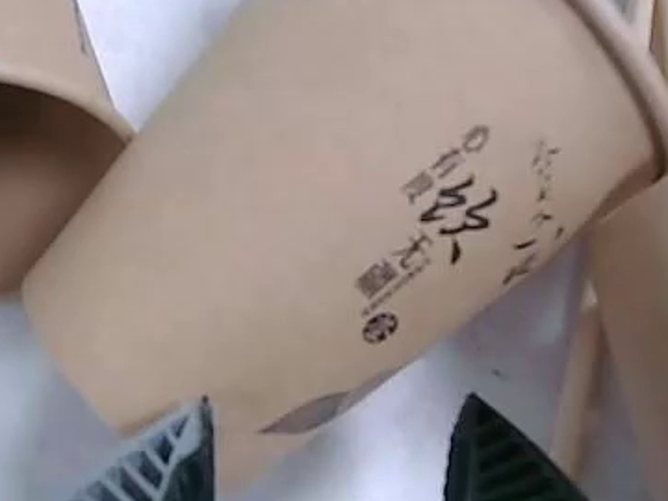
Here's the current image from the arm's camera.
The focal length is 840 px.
The z-distance from the camera to the point at 334,164 is 115 mm.
The distance from the camera to the point at 279,199 is 117 mm.
The point at 227,327 has a depth from the camera of 123 mm.
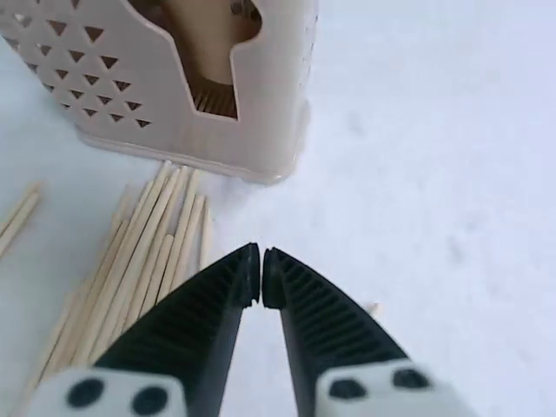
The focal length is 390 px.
The z-distance from the camera to the point at 83,222 is 221 mm.
The distance from the camera to the point at 85,29 is 152 mm.
The point at 199,258 has a depth from the camera of 213 mm.
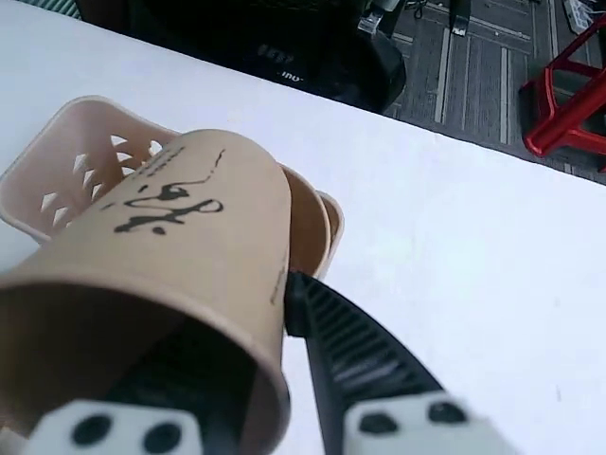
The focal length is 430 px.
The z-distance from the camera to the point at 482,89 is 1637 mm.
The distance from the camera to the point at 222,121 is 419 mm.
The point at 419,302 has a depth from the camera of 358 mm.
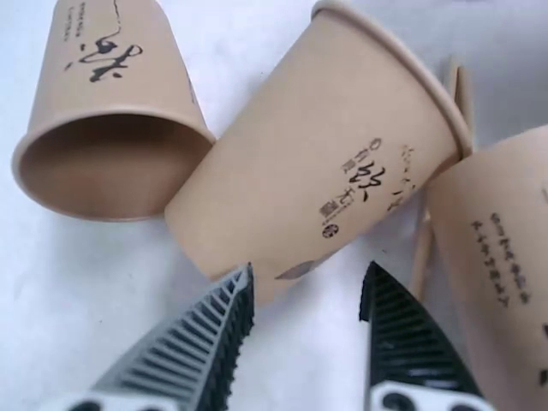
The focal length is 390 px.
The z-distance from the camera to the point at 370,157 is 111 mm.
The distance from the camera to the point at 378,33 is 98 mm.
The point at 382,318 has a depth from the camera of 101 mm.
